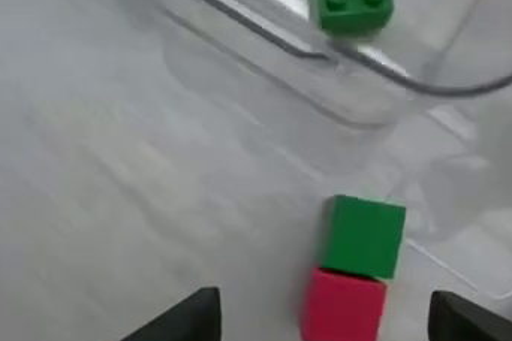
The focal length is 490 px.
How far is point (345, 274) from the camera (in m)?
0.199
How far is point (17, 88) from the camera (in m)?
0.223
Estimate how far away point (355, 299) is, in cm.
19.8
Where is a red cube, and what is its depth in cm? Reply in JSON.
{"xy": [343, 298], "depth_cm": 19.8}
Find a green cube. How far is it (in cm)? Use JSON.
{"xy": [364, 238], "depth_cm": 19.4}
